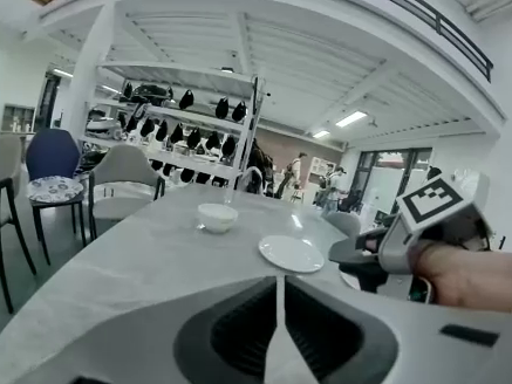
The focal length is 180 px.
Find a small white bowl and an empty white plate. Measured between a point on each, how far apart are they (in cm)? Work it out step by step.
Small white bowl: at (217, 218), depth ≈ 38.5 cm
Empty white plate: at (292, 253), depth ≈ 40.2 cm
Gap across the image ≈ 19.1 cm
Depth gap = 40.2 − 38.5 = 1.7 cm
Straight-line distance = √(gap across the image² + depth gap²) = √(19.1² + 1.7²) = 19.2 cm
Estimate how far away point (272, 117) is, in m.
5.046
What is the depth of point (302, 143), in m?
4.830
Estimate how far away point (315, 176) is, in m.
4.991
